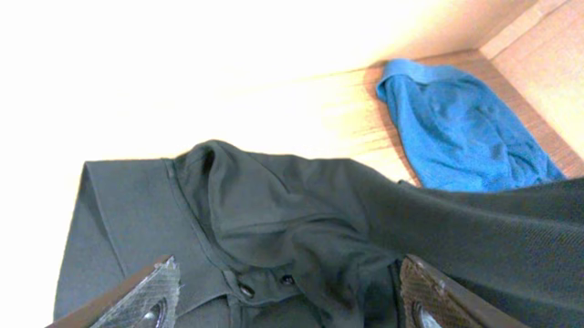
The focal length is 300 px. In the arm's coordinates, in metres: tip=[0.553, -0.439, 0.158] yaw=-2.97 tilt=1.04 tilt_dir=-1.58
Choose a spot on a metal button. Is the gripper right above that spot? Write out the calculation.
Metal button: at (248, 292)
Spot straight below the gripper: (230, 312)
Error right in the picture: about 0.013 m
Error up in the picture: about 0.014 m
Picture right, in the arm's axes = (cos(yaw), sin(yaw)) = (cos(-2.97), sin(-2.97)) = (-0.985, -0.171)
Picture up, in the arm's axes = (-sin(yaw), cos(yaw)) = (0.171, -0.985)
Move = error right * picture right + error up * picture up = 0.013 * (-0.985, -0.171) + 0.014 * (0.171, -0.985) = (-0.010, -0.016) m
New position = tip + move = (0.553, -0.439) + (-0.010, -0.016) = (0.543, -0.455) m
Length of the move = sqrt((-0.010)^2 + (-0.016)^2) = 0.019 m
Lined up (within 0.02 m)? 0.019 < 0.02, so yes
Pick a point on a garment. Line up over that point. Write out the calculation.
Garment: at (288, 230)
Spot straight below the gripper: (230, 312)
Error right in the picture: about 0.042 m
Error up in the picture: about 0.064 m
Picture right, in the arm's axes = (cos(yaw), sin(yaw)) = (cos(-2.97), sin(-2.97)) = (-0.985, -0.171)
Picture up, in the arm's axes = (-sin(yaw), cos(yaw)) = (0.171, -0.985)
Move = error right * picture right + error up * picture up = 0.042 * (-0.985, -0.171) + 0.064 * (0.171, -0.985) = (-0.030, -0.070) m
New position = tip + move = (0.553, -0.439) + (-0.030, -0.070) = (0.523, -0.509) m
Length of the move = sqrt((-0.030)^2 + (-0.070)^2) = 0.076 m
Already lined up (within 0.02 m)? 0.076 >= 0.02, so no
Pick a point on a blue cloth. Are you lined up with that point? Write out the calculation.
Blue cloth: at (473, 150)
Spot straight below the gripper: (230, 312)
Error right in the picture: about 0.290 m
Error up in the picture: about 0.195 m
Picture right, in the arm's axes = (cos(yaw), sin(yaw)) = (cos(-2.97), sin(-2.97)) = (-0.985, -0.171)
Picture up, in the arm's axes = (-sin(yaw), cos(yaw)) = (0.171, -0.985)
Move = error right * picture right + error up * picture up = 0.290 * (-0.985, -0.171) + 0.195 * (0.171, -0.985) = (-0.252, -0.242) m
New position = tip + move = (0.553, -0.439) + (-0.252, -0.242) = (0.301, -0.681) m
Length of the move = sqrt((-0.252)^2 + (-0.242)^2) = 0.349 m
Lined up (within 0.02 m)? 0.349 >= 0.02, so no
